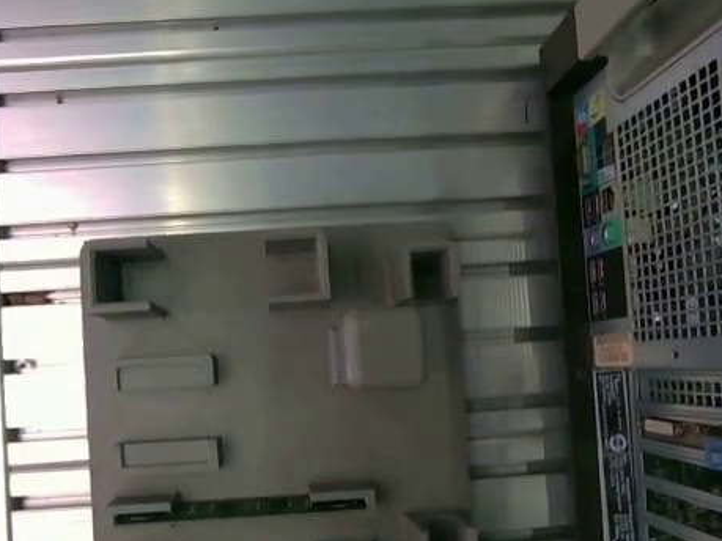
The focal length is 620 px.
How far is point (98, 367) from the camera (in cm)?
35.6
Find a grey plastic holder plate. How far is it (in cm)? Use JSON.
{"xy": [216, 403], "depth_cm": 35.7}
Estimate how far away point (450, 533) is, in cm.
35.5
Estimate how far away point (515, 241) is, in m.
0.37
